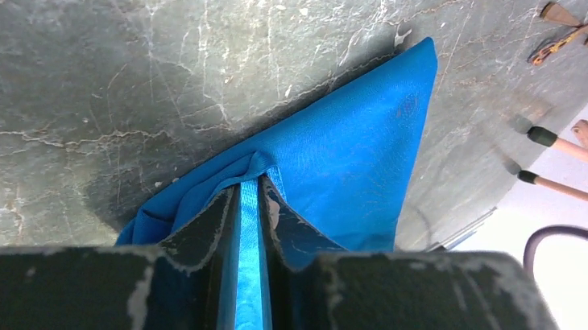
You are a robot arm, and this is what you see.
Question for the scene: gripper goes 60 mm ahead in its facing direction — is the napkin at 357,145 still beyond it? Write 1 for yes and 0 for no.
0
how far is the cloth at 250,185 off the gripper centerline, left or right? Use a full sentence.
The horizontal offset in the image from the tool tip to the cloth at 250,185 is 1 mm right.
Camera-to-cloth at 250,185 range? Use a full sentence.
From the lens, the cloth at 250,185 is about 140 mm away.
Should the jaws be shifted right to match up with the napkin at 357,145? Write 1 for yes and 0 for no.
1
